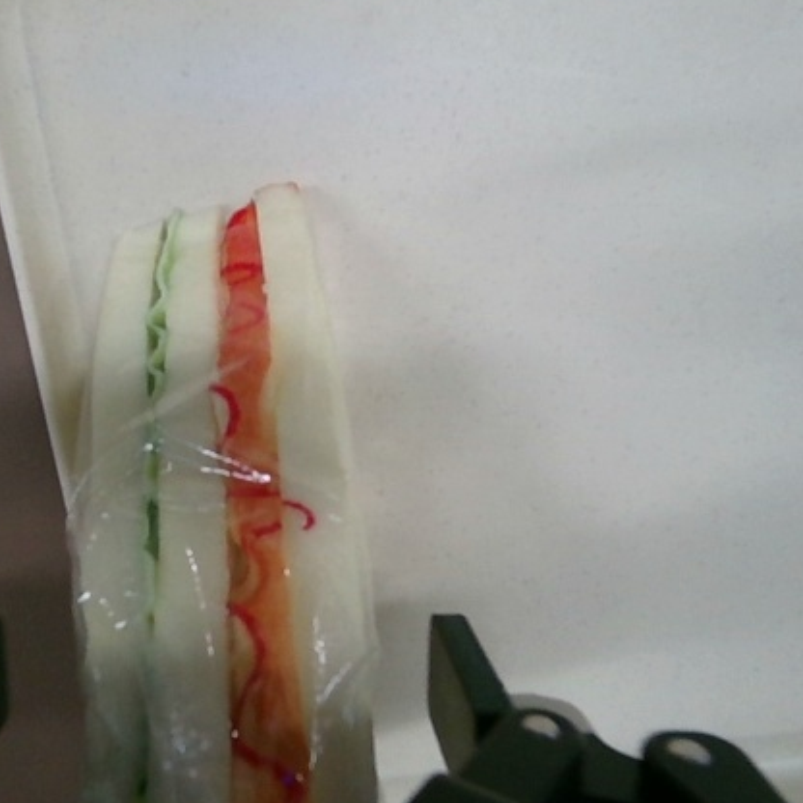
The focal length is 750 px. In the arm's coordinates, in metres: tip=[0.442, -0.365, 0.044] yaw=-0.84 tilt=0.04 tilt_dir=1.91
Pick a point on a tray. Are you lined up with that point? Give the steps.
Tray: pixel (618, 300)
Spot straight below the gripper: (258, 626)
Error right in the image ≈ 0.090 m
Error up in the image ≈ 0.069 m
Image right, in the arm's axes = (cos(yaw), sin(yaw)) = (cos(-0.84), sin(-0.84)) = (0.667, -0.745)
Image up, in the arm's axes = (-sin(yaw), cos(yaw)) = (0.745, 0.667)
Move = error right × image right + error up × image up = 0.090 × (0.667, -0.745) + 0.069 × (0.745, 0.667) = (0.111, -0.021) m
Goal = tip + move = (0.442, -0.365) + (0.111, -0.021) = (0.553, -0.386) m
Distance to move = √(0.111² + (-0.021)²) = 0.113 m
Lined up (within 0.02 m)? 0.113 ≥ 0.02, so no
